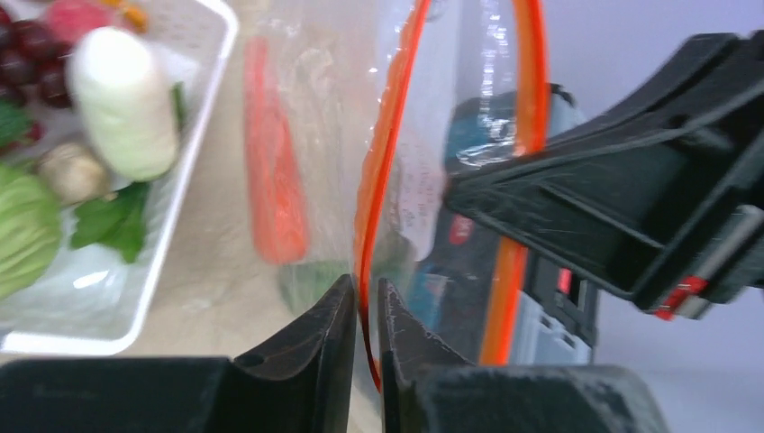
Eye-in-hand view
> So how far away from us is the white basket at (196, 135) in this picture?
roughly 30.7 centimetres
> What is the remaining forward travel for the fingers to reach the cabbage at (22, 225)?
roughly 7.4 centimetres
> Identify whether the white basket at (196, 135) is left or right of the gripper in the image.
left
> sideways move needed to align with the cabbage at (22, 225)?
21.7 centimetres left
